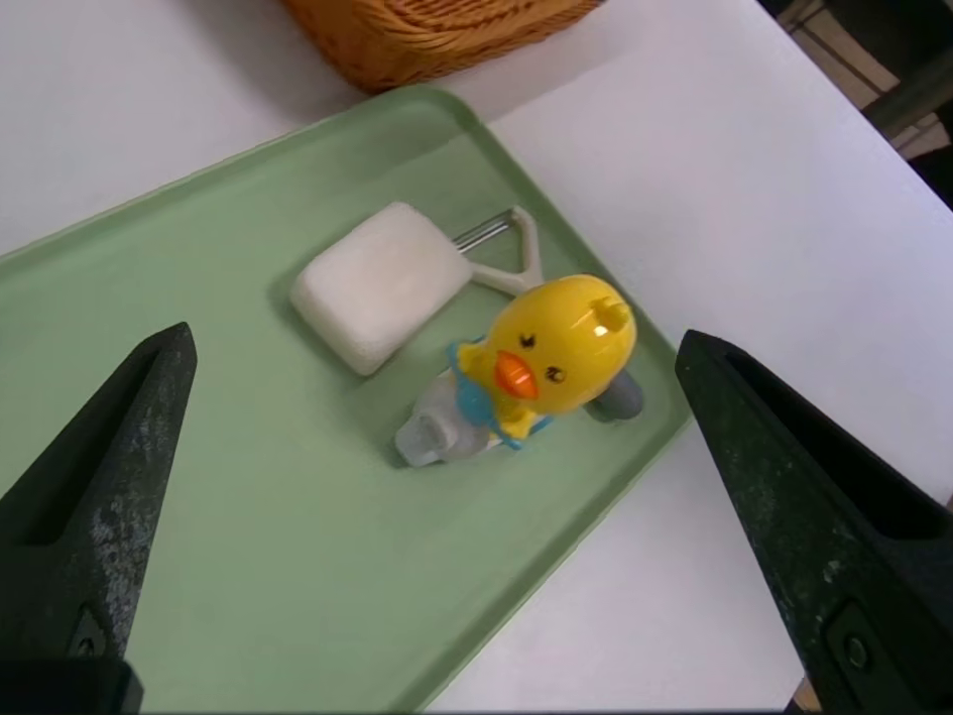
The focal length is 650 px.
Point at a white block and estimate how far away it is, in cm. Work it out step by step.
Position in the image: (377, 283)
Opposite edges: (339, 240), (421, 325)
Apparent size = √((421 - 339)² + (325 - 240)²) = 118 px
Actual size ≈ 5.9 cm
Distance from the camera = focal length · actual size / apparent size = 650 · 5.9 / 118 = 32.5 cm
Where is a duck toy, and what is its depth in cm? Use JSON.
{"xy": [548, 359], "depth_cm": 24.5}
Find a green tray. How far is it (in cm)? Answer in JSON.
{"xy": [346, 566], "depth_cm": 29.4}
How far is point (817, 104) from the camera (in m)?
0.577
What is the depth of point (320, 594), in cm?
28.6
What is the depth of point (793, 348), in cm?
44.5
